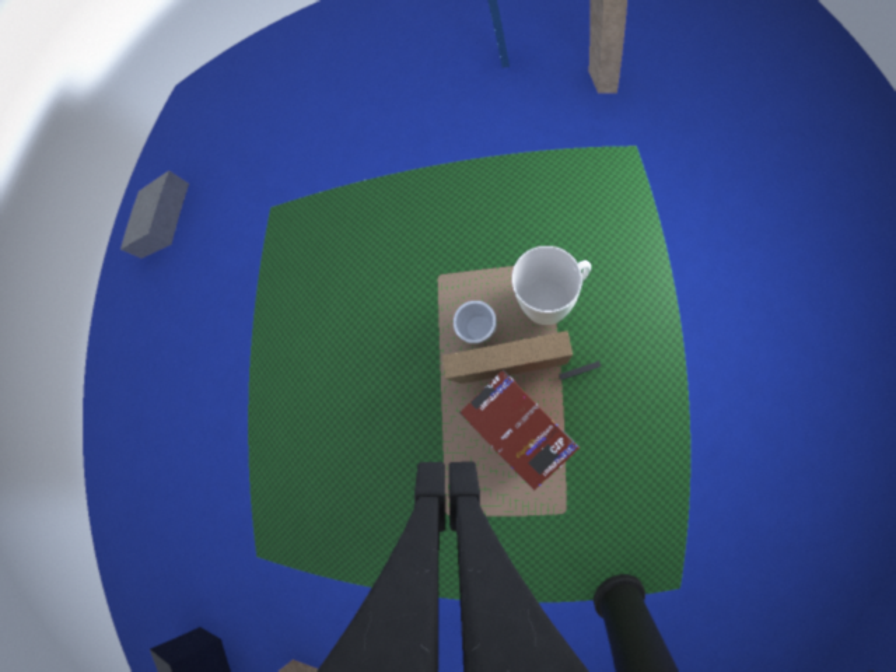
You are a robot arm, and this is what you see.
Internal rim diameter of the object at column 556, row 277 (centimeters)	9.4 centimeters
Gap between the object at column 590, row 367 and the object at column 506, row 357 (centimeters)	1.2 centimeters
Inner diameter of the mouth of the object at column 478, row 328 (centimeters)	5.9 centimeters
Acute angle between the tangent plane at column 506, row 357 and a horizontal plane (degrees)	0°
